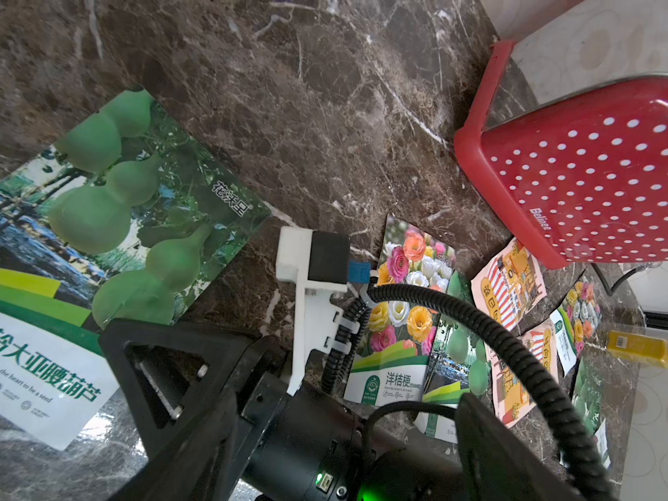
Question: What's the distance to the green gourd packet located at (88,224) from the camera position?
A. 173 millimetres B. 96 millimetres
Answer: A. 173 millimetres

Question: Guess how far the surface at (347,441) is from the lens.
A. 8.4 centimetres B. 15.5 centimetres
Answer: B. 15.5 centimetres

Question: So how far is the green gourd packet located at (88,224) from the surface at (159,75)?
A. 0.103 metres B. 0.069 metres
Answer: A. 0.103 metres

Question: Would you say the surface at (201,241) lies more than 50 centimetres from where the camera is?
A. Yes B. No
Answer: B. No

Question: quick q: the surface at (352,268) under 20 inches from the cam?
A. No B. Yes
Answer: B. Yes

